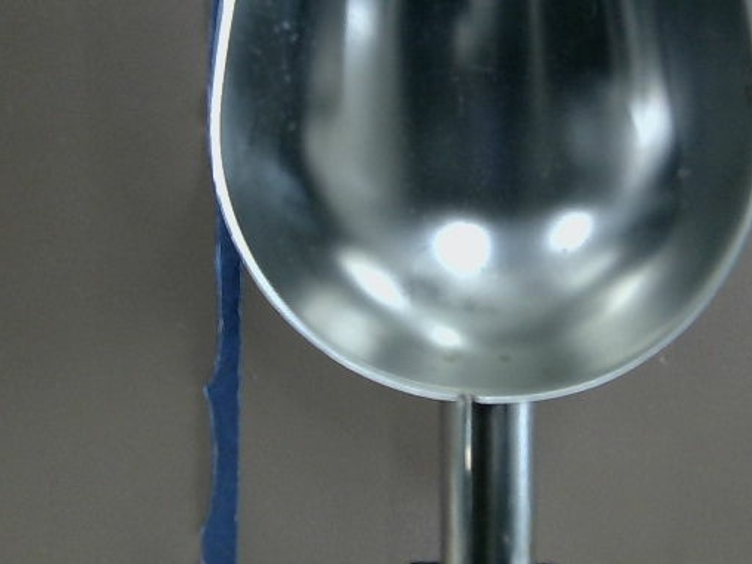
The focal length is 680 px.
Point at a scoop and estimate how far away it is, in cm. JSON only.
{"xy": [490, 122], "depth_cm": 14.7}
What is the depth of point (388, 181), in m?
0.144
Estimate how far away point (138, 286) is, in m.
0.185
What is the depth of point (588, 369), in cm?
13.3
